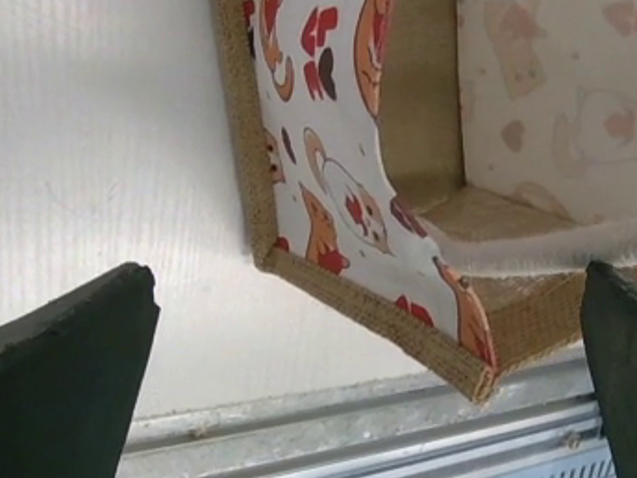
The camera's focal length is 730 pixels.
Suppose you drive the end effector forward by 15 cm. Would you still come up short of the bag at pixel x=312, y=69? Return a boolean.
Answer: false
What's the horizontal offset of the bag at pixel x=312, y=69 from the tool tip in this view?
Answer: left: 19 mm
